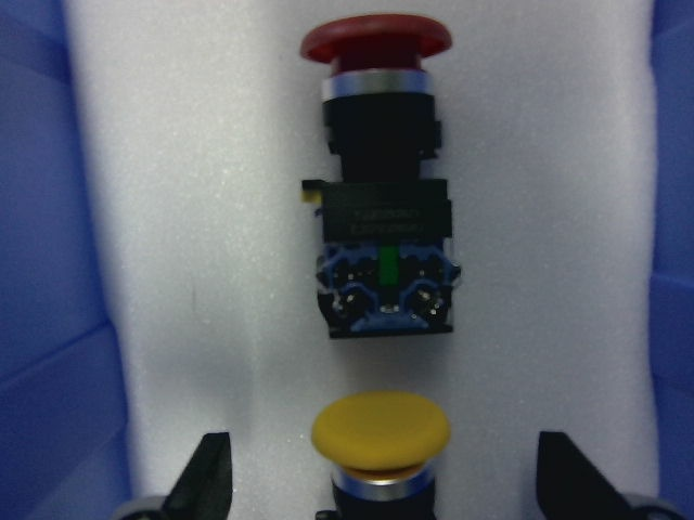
Determine the physical width of the yellow-capped button at pixel column 370, row 430.
It's about 3.9 cm across.
Which one is closer up, the white foam or the red-capped button at pixel column 372, row 40?
The red-capped button, it seems.
Need depth of the yellow-capped button at pixel column 370, row 430 from the camera.
Approximately 13.8 cm.
